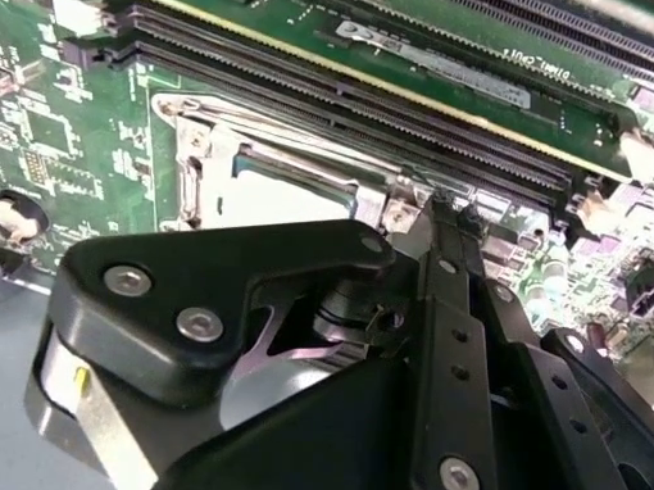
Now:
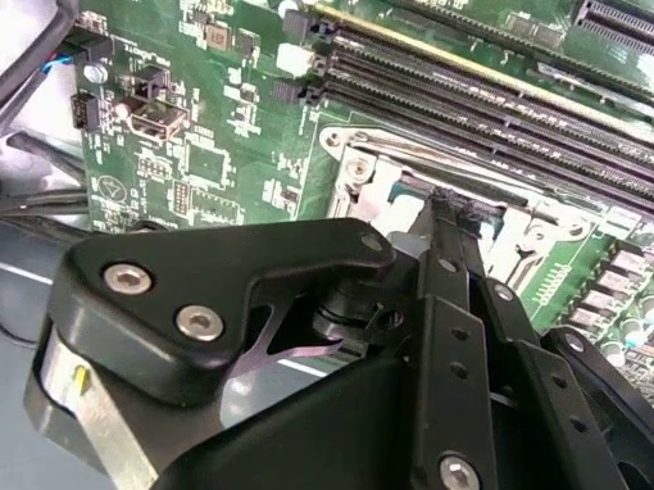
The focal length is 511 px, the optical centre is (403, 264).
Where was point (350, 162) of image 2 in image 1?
[185, 132]
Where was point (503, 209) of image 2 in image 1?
[355, 187]
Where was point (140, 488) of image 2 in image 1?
on the gripper
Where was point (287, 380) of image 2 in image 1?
hidden
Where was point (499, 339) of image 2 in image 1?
on the gripper
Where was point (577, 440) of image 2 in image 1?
on the gripper
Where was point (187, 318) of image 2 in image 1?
on the gripper
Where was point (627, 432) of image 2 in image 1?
on the gripper
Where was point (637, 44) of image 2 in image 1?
out of view
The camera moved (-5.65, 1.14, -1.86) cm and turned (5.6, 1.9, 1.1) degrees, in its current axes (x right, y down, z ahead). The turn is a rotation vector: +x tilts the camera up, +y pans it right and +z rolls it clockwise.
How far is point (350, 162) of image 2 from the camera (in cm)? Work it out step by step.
In image 1: (185, 132)
Lens distortion: small
Without the rotation = (185, 132) rotated by (-5.6, -1.9, -1.1) degrees = (167, 187)
Disparity in x = 167 − 350 = -183 px
Pixels from centre = 167 − 403 = -236 px
Depth = (focal length × move right − pixels from centre × move ahead) / disparity = (511 × (-5.65) − (-236) × (-1.86)) / (-183) = (-2887.15 − 438.96) / (-183) = -3326.11 / (-183) = 18.2 cm
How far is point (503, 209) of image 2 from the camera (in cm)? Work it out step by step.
In image 1: (355, 187)
Lens distortion: small
Without the rotation = (355, 187) rotated by (-5.6, -1.9, -1.1) degrees = (337, 238)
Disparity in x = 337 − 503 = -166 px
Pixels from centre = 337 − 403 = -66 px
Depth = (focal length × move right − pixels from centre × move ahead) / disparity = (511 × (-5.65) − (-66) × (-1.86)) / (-166) = (-2887.15 − 122.76) / (-166) = -3009.91 / (-166) = 18.1 cm
